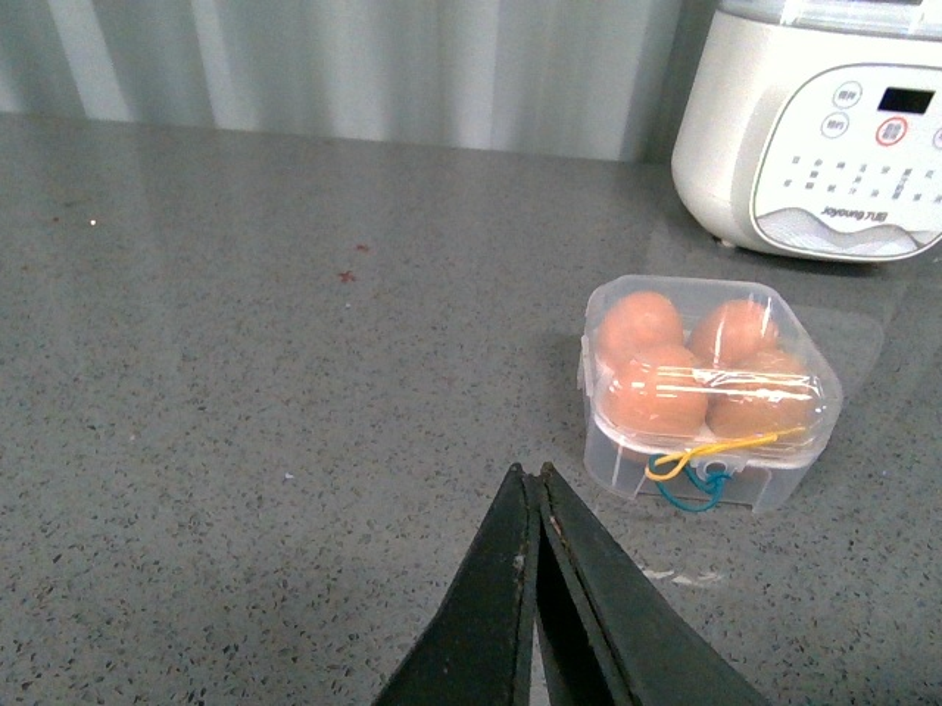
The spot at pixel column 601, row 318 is 5.0cm above the counter.
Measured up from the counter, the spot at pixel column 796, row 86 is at 13.4cm.
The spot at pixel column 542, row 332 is 0.0cm above the counter.
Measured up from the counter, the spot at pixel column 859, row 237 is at 3.9cm.
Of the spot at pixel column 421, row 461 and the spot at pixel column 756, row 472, the spot at pixel column 756, row 472 is higher.
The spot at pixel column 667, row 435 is 3.8cm above the counter.
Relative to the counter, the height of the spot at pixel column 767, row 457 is 3.1cm.
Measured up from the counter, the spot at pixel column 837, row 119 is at 11.7cm.
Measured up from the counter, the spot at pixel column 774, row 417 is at 4.9cm.
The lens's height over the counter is 19.1cm.
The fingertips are 11.6cm off the counter.
